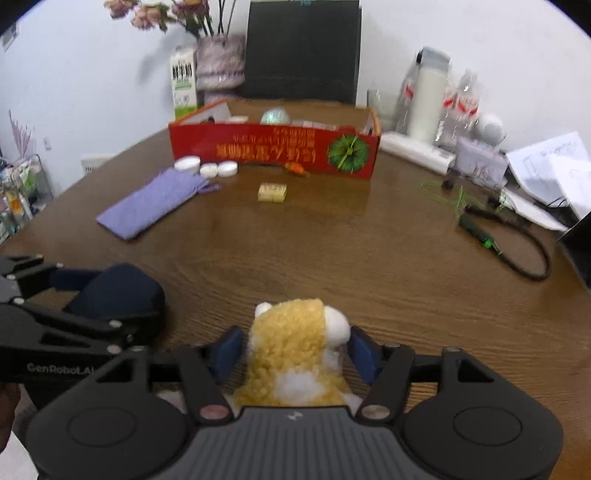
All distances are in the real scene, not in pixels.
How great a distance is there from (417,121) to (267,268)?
1.500 feet

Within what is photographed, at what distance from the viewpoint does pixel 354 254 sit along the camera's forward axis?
0.26m

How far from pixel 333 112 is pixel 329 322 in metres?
0.52

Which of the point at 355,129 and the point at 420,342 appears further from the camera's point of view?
the point at 355,129

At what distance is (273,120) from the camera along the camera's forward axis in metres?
0.45

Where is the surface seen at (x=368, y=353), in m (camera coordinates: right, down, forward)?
(0.028, 0.034, 0.101)

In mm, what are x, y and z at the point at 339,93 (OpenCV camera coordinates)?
(90, -368, 496)

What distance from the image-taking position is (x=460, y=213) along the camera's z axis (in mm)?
331

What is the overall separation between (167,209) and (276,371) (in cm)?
26.4

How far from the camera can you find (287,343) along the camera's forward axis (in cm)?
11.5

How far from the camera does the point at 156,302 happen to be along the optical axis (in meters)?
0.18

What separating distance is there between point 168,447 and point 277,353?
7.3 cm

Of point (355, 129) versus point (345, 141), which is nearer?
point (345, 141)

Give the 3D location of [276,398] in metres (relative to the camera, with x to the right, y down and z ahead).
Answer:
(-0.008, 0.052, 0.098)

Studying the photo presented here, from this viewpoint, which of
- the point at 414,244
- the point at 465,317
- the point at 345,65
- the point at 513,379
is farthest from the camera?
the point at 345,65

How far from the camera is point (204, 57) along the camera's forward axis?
1.601 feet

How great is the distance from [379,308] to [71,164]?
1.59 metres

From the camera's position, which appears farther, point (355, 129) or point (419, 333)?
point (355, 129)

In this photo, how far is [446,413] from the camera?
0.05 m

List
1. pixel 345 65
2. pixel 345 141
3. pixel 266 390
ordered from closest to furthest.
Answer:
pixel 266 390, pixel 345 141, pixel 345 65

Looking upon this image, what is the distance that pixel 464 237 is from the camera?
0.29 meters

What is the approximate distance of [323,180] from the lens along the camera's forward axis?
1.203ft

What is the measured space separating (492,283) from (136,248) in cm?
37.7
